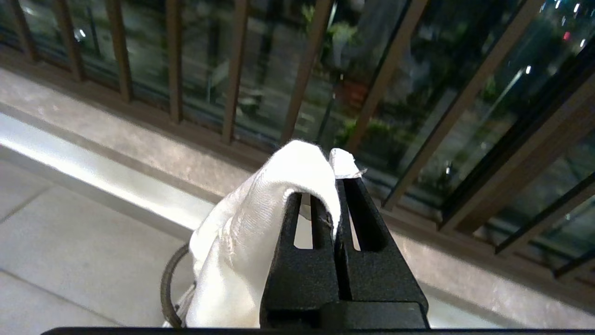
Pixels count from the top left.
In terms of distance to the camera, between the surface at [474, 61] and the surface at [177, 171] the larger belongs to the surface at [177, 171].
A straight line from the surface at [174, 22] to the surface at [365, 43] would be 0.344 metres long.
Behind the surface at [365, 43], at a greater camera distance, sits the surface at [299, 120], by 0.133 metres.
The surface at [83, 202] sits 0.859 metres from the camera.
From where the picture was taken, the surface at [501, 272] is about 0.646 metres away.
